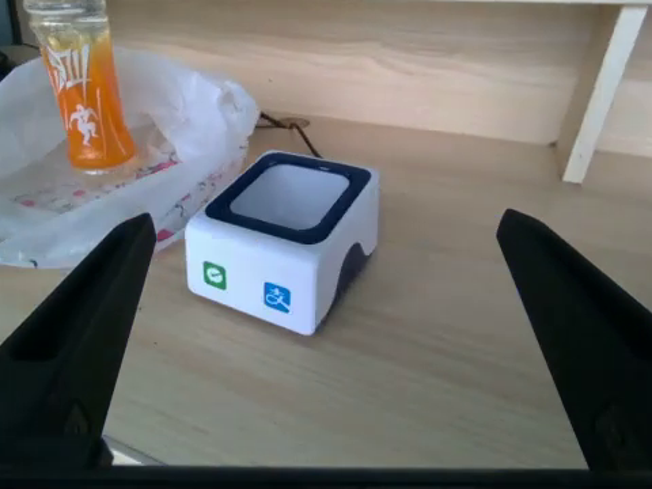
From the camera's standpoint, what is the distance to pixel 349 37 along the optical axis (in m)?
0.58

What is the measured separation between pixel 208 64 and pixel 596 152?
1.742ft

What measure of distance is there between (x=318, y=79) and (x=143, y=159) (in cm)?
27.0

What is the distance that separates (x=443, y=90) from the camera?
1.868 ft

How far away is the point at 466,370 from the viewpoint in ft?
0.85

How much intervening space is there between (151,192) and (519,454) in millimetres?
304

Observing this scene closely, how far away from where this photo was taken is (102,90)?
0.42 m

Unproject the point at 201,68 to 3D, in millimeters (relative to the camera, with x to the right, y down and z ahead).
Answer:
(-192, -270, 674)

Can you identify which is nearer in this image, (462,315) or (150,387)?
(150,387)

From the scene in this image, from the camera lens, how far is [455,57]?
0.55 metres

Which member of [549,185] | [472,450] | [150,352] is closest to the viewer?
[472,450]

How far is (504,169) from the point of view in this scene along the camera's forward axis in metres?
0.49

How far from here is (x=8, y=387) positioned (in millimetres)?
68

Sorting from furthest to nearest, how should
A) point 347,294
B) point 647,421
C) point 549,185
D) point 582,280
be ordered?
point 549,185 > point 347,294 > point 582,280 > point 647,421

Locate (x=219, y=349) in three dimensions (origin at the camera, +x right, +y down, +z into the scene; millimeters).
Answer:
(-65, 64, 267)

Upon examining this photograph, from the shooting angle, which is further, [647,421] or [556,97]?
[556,97]

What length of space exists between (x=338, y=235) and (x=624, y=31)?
32.3 cm

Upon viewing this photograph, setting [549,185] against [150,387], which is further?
[549,185]

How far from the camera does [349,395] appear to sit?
0.24 m

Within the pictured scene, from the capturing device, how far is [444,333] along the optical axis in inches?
11.17

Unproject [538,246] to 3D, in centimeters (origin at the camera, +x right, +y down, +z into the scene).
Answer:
(5.0, 0.1, 11.0)

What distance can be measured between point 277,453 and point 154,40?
67.2 cm

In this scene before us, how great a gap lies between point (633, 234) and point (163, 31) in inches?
25.77
